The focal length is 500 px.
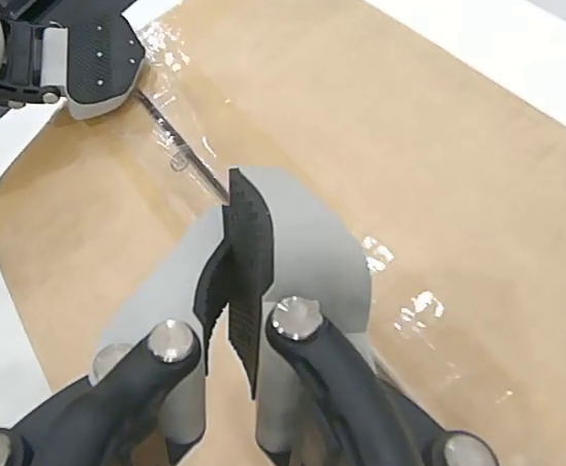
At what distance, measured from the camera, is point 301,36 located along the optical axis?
25.3cm

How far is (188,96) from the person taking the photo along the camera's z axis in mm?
258

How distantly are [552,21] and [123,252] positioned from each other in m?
0.378

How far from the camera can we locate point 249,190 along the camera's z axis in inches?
4.01

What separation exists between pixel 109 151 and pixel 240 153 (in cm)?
7.3

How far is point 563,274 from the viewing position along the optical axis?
0.181 metres

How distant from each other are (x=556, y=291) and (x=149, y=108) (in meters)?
0.203

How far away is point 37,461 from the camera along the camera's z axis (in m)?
0.065

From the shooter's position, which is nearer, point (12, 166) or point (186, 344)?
point (186, 344)

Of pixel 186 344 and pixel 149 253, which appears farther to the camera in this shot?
pixel 149 253

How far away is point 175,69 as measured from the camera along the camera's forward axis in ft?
0.874

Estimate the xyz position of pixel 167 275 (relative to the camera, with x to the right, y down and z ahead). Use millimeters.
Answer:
(-24, 9, 100)

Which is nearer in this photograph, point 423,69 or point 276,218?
point 276,218

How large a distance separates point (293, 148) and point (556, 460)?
0.489ft

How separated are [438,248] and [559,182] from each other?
54 millimetres

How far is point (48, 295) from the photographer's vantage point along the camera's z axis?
0.239 m

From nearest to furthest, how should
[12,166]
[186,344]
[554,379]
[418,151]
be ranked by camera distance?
1. [186,344]
2. [554,379]
3. [418,151]
4. [12,166]

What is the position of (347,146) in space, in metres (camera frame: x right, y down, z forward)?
(0.027, -0.036, 0.223)

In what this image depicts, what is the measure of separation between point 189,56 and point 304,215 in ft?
0.682

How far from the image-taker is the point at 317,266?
0.292 ft

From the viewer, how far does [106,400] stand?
0.073 m

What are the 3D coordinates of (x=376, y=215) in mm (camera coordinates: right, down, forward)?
(36, -5, 206)

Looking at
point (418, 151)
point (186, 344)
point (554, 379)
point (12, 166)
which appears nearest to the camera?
point (186, 344)
